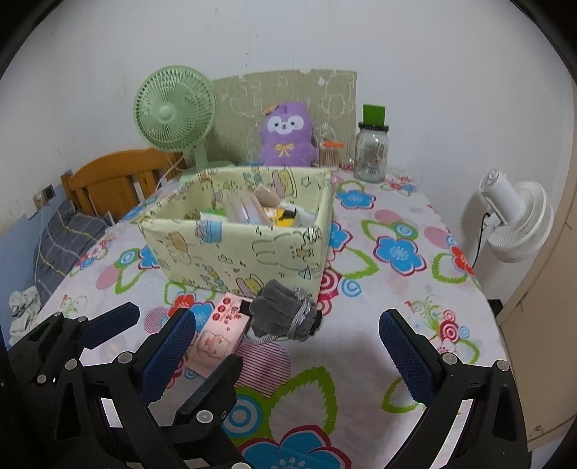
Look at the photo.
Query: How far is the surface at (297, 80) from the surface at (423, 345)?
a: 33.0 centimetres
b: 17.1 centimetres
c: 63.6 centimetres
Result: c: 63.6 centimetres
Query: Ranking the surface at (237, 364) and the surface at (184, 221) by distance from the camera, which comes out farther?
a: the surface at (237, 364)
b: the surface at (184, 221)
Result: b: the surface at (184, 221)
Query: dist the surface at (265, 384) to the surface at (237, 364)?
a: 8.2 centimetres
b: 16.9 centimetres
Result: a: 8.2 centimetres
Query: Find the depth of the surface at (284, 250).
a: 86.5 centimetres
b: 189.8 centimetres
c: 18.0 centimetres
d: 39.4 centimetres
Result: c: 18.0 centimetres
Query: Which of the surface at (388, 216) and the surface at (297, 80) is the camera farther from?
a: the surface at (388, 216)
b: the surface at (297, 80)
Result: b: the surface at (297, 80)
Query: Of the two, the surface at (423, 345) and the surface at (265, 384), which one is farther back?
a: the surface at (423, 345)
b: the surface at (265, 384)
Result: b: the surface at (265, 384)
